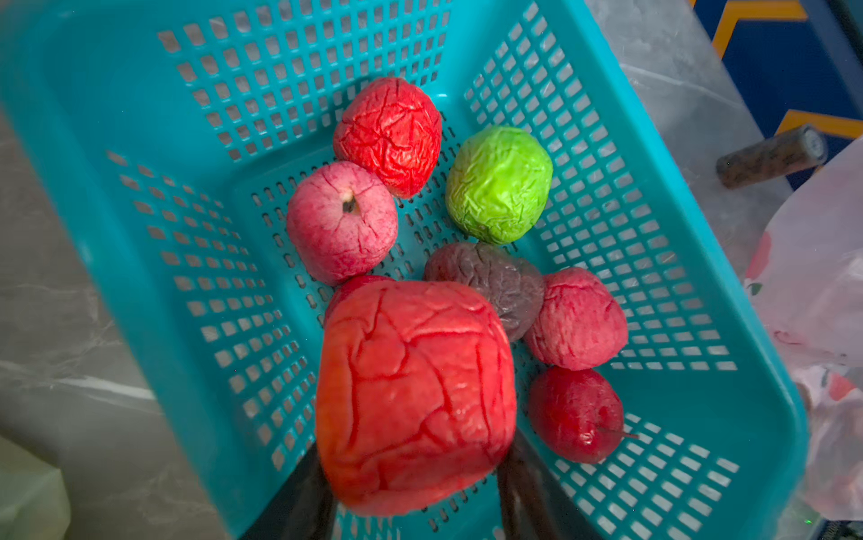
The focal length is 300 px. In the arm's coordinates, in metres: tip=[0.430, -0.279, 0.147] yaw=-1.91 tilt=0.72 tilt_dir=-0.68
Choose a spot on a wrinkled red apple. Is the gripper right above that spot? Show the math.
Wrinkled red apple: at (415, 393)
Spot straight below the gripper: (423, 436)
Gap right in the picture ≈ -0.010 m
Gap up in the picture ≈ 0.017 m
Picture right, in the arm's axes = (cos(yaw), sin(yaw)) = (cos(-1.91), sin(-1.91)) = (-0.333, -0.943)
Picture up, in the arm's axes = (-sin(yaw), cos(yaw)) = (0.943, -0.333)
Move = gap right · picture right + gap up · picture up = -0.010 · (-0.333, -0.943) + 0.017 · (0.943, -0.333) = (0.019, 0.004) m
Goal = tip + move = (0.430, -0.279) + (0.019, 0.004) = (0.449, -0.275) m
Length of the move = √(0.019² + 0.004²) = 0.019 m
Lined up (within 0.02 m)? 0.019 < 0.02, so yes
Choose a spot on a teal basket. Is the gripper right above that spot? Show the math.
Teal basket: at (140, 281)
Spot straight below the gripper: (423, 436)
Gap right in the picture ≈ -0.090 m
Gap up in the picture ≈ 0.046 m
Picture right, in the arm's axes = (cos(yaw), sin(yaw)) = (cos(-1.91), sin(-1.91)) = (-0.333, -0.943)
Picture up, in the arm's axes = (-sin(yaw), cos(yaw)) = (0.943, -0.333)
Move = gap right · picture right + gap up · picture up = -0.090 · (-0.333, -0.943) + 0.046 · (0.943, -0.333) = (0.073, 0.070) m
Goal = tip + move = (0.430, -0.279) + (0.073, 0.070) = (0.503, -0.209) m
Length of the move = √(0.073² + 0.070²) = 0.101 m
Lined up (within 0.02 m)? 0.101 ≥ 0.02, so no
